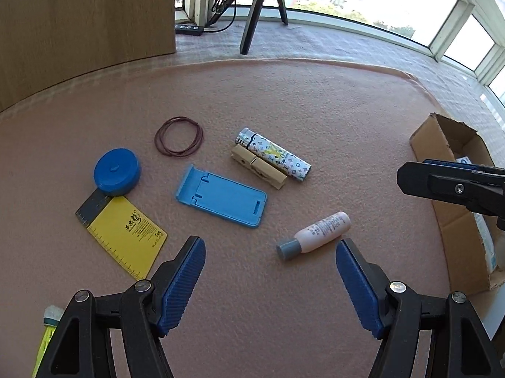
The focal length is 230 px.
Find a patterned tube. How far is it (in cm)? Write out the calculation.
Pixel: (264, 148)
Edge pixels: (238, 134), (306, 174)
Size in the image = √((306 − 238)² + (174 − 134)²) = 79 px
Real size ≈ 8.2 cm
Distance from the camera = focal length × real size / size in the image = 230 × 8.2 / 79 = 23.9 cm
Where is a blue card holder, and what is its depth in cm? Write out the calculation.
Pixel: (218, 195)
Edge pixels: (181, 181), (262, 212)
Size in the image = √((262 − 181)² + (212 − 181)²) = 87 px
Real size ≈ 7.9 cm
Distance from the camera = focal length × real size / size in the image = 230 × 7.9 / 87 = 20.9 cm
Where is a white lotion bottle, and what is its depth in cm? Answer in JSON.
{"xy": [324, 231], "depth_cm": 19.2}
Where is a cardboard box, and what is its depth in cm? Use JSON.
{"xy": [442, 138], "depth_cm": 24.1}
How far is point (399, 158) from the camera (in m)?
0.287
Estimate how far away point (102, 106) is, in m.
0.230
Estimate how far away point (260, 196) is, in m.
0.212
